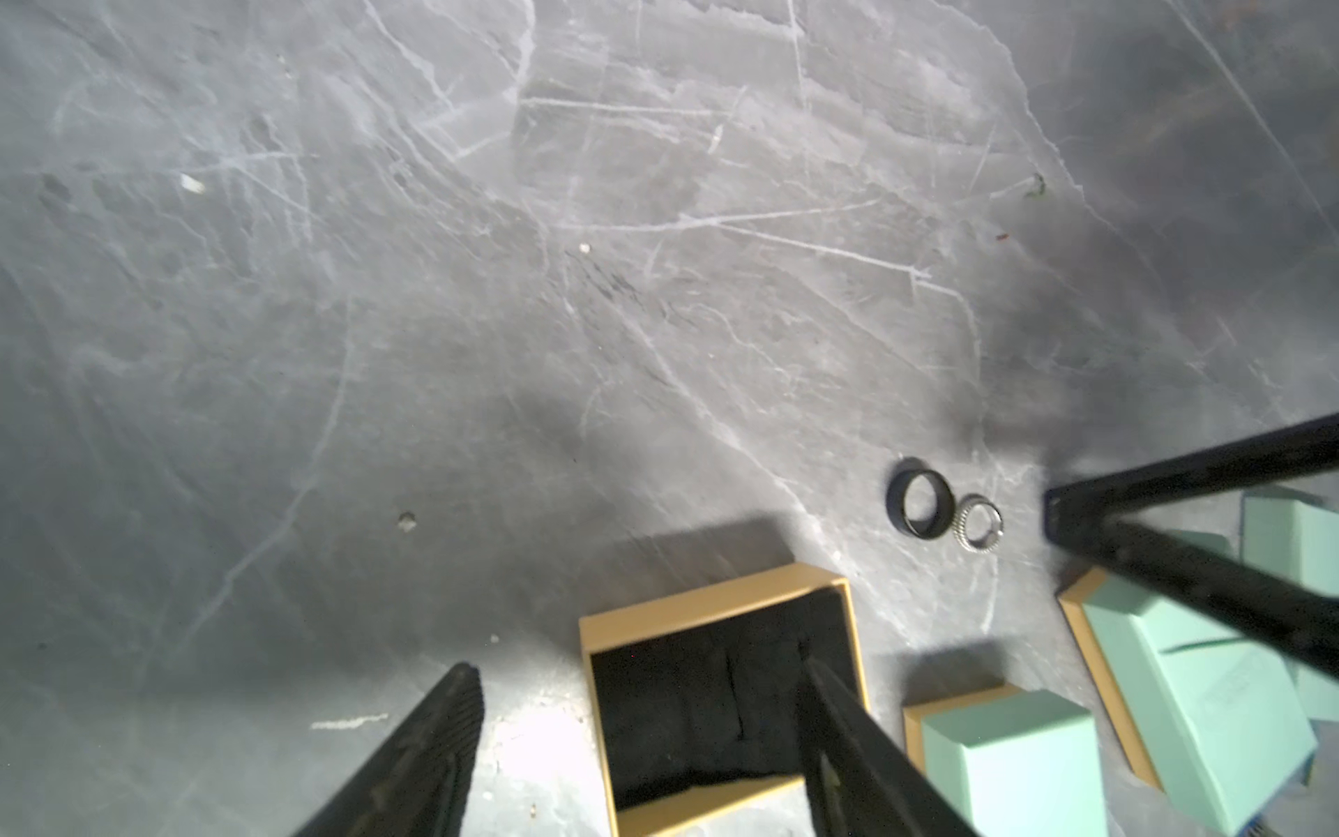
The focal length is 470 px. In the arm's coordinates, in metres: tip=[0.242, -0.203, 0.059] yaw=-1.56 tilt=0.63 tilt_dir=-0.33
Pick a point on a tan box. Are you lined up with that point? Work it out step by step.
Tan box: pixel (694, 608)
Spot straight below the gripper: (617, 632)
Gap right in the picture ≈ 0.022 m
Gap up in the picture ≈ 0.004 m
Picture right, in the arm's axes = (cos(yaw), sin(yaw)) = (cos(-1.56), sin(-1.56)) = (0.011, -1.000)
Picture up, in the arm's axes = (-sin(yaw), cos(yaw)) = (1.000, 0.011)
Move = gap right × picture right + gap up × picture up = 0.022 × (0.011, -1.000) + 0.004 × (1.000, 0.011) = (0.004, -0.022) m
Goal = tip + move = (0.242, -0.203) + (0.004, -0.022) = (0.246, -0.225) m
Length of the move = √(0.004² + (-0.022)²) = 0.022 m
Lined up (within 0.02 m)? 0.022 ≥ 0.02, so no
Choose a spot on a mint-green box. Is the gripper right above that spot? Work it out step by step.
Mint-green box: pixel (1206, 687)
Spot straight below the gripper: (617, 632)
Gap right in the picture ≈ 0.194 m
Gap up in the picture ≈ -0.025 m
Picture right, in the arm's axes = (cos(yaw), sin(yaw)) = (cos(-1.56), sin(-1.56)) = (0.011, -1.000)
Picture up, in the arm's axes = (-sin(yaw), cos(yaw)) = (1.000, 0.011)
Move = gap right × picture right + gap up × picture up = 0.194 × (0.011, -1.000) + (-0.025) × (1.000, 0.011) = (-0.023, -0.194) m
Goal = tip + move = (0.242, -0.203) + (-0.023, -0.194) = (0.219, -0.397) m
Length of the move = √((-0.023)² + (-0.194)²) = 0.195 m
Lined up (within 0.02 m)? 0.195 ≥ 0.02, so no
